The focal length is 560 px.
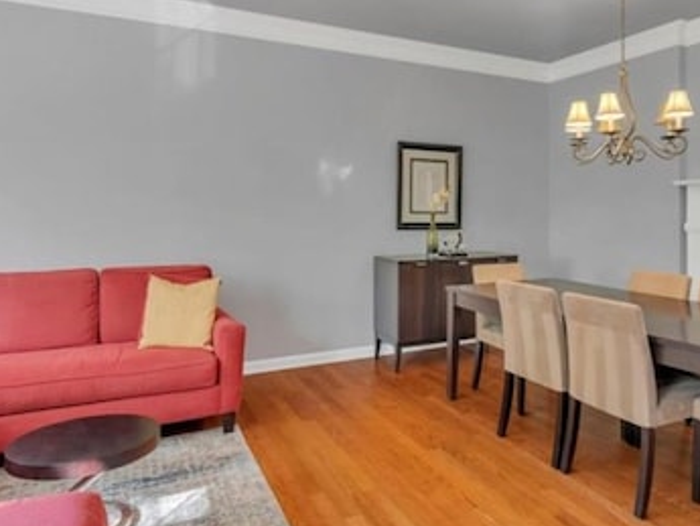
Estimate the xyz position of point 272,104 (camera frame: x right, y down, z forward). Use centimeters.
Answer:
(-57, -123, 432)

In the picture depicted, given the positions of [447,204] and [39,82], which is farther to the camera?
[447,204]

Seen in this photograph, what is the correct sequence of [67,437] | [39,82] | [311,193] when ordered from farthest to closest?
[311,193] > [39,82] > [67,437]

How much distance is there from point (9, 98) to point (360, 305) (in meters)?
2.81

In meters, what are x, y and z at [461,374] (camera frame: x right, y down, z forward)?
(0.87, 0.83, 4.30)

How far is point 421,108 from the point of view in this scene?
4.79 metres

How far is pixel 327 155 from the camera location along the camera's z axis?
178 inches

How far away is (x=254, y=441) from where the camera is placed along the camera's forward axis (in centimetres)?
319

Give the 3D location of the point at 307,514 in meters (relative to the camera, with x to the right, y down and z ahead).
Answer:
(-0.15, 1.01, 2.45)

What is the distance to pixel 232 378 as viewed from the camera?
325 cm

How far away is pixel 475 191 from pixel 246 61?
2.29m

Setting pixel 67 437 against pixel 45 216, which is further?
pixel 45 216

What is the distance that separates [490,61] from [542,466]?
365cm

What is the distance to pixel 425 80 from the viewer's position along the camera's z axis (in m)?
4.79

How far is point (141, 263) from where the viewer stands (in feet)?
13.4

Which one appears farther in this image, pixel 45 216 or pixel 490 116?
pixel 490 116

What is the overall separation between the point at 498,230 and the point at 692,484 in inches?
122

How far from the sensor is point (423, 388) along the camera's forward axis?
3968mm

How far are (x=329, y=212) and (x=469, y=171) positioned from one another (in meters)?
1.42

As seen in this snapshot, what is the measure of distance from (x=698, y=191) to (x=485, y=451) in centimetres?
262

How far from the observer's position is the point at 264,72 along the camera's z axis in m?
4.27

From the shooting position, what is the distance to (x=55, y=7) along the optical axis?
12.3 ft

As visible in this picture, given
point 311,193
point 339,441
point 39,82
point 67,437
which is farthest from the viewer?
point 311,193
